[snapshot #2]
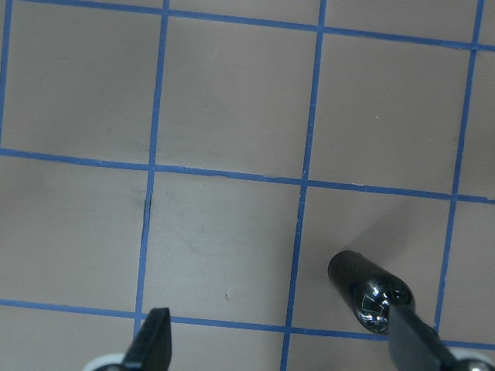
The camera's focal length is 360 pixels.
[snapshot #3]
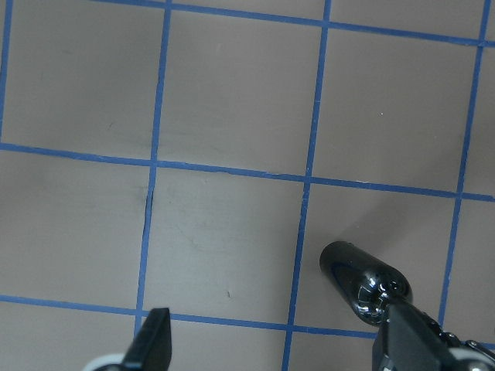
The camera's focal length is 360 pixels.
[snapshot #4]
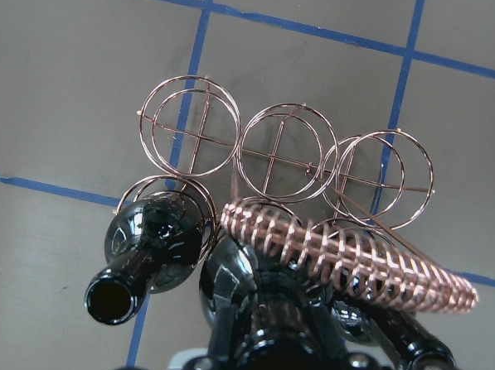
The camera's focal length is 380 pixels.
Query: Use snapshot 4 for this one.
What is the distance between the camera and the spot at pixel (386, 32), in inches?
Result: I'd say 17.0 inches.
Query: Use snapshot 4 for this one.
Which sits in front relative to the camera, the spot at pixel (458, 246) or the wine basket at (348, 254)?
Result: The wine basket at (348, 254) is closer.
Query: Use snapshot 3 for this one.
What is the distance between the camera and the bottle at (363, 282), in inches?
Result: Close to 16.4 inches.
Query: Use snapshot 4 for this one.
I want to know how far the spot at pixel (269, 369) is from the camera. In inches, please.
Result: Close to 4.6 inches.
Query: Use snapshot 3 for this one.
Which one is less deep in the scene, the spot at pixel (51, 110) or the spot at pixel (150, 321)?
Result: Going with the spot at pixel (150, 321).
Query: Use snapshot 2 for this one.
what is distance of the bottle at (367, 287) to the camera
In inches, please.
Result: Maybe 16.5 inches.
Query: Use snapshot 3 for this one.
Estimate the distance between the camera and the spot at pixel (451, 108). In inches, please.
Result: I'd say 21.8 inches.
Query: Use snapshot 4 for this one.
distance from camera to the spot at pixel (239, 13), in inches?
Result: The camera is 16.8 inches from the spot at pixel (239, 13).
